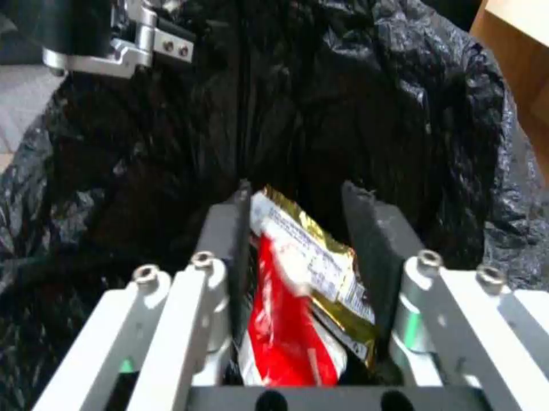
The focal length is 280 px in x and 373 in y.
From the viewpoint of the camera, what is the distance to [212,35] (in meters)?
0.22

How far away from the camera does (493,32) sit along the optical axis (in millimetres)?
619

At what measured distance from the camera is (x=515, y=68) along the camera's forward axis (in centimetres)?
68.8

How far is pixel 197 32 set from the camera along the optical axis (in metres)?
0.21

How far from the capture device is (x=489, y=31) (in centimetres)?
61.6

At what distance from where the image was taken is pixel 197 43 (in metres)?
0.22

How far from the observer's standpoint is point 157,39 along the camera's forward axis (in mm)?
178

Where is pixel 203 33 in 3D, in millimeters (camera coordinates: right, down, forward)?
(-56, -102, 217)

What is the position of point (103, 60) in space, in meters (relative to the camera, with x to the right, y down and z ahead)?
(-0.098, -0.062, 0.158)

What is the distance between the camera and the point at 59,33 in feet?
0.46

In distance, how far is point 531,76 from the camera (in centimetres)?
71.4
